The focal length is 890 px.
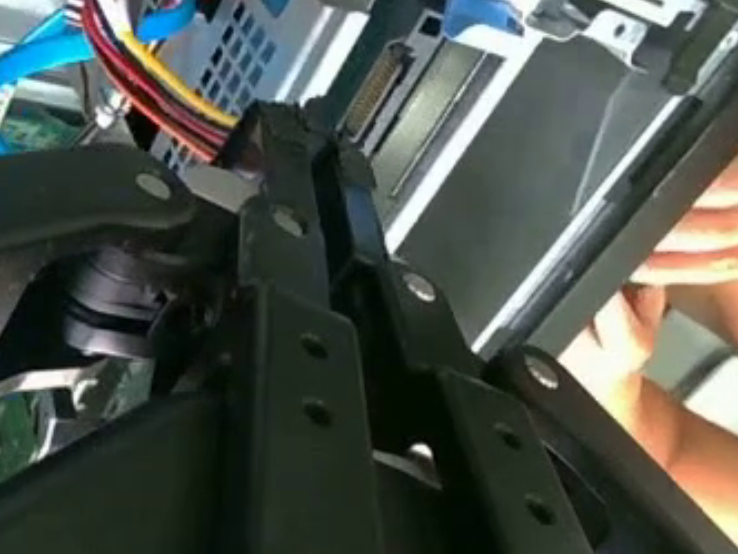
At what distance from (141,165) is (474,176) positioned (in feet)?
0.56

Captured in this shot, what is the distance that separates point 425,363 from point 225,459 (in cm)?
3.9

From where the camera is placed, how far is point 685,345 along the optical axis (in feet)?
8.61

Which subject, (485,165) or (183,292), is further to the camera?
(485,165)

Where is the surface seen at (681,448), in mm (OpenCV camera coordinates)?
(261, 144, 804)

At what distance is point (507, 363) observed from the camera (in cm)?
12.2

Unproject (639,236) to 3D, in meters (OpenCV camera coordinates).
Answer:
(0.067, -0.010, 0.232)

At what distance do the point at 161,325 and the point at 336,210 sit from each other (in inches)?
1.64

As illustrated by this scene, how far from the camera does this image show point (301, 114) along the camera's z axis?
0.16 metres

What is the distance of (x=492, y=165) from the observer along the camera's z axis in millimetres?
265

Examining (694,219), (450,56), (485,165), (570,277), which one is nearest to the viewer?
(450,56)

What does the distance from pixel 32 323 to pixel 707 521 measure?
0.269ft

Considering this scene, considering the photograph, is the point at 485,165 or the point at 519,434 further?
the point at 485,165

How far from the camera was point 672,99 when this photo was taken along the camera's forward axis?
210 millimetres

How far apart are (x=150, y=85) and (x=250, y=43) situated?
0.178ft

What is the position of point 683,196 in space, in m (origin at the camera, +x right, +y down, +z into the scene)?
(0.076, -0.020, 0.228)

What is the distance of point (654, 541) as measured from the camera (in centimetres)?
10.6

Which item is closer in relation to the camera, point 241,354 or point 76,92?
point 241,354

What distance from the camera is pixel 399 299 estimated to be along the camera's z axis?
0.410 ft

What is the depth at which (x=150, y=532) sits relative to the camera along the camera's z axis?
0.07m

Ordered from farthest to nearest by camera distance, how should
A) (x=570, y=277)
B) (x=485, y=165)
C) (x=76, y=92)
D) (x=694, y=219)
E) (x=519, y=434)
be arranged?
(x=694, y=219) > (x=76, y=92) > (x=485, y=165) > (x=570, y=277) > (x=519, y=434)

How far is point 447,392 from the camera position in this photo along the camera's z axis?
0.10 meters
